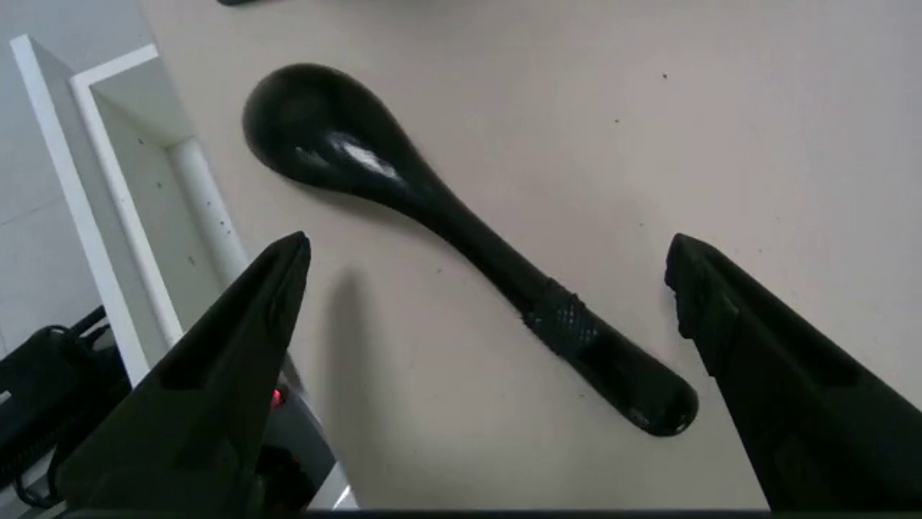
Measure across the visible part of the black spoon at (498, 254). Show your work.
Physical size ≈ 15.3 cm
Edge pixels: (258, 86), (695, 392)
Apparent size = √((695 - 258)² + (392 - 86)²) = 533 px
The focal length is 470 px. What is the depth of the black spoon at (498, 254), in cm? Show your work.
Distance from the camera = focal length · physical size / apparent size = 470 · 15.3 / 533 = 13.5 cm
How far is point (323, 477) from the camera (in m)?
0.651
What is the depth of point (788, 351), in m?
0.082
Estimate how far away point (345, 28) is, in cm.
15.9
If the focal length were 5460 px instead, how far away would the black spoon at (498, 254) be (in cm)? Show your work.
Distance from the camera = focal length · physical size / apparent size = 5460 · 15.3 / 533 = 156.7 cm
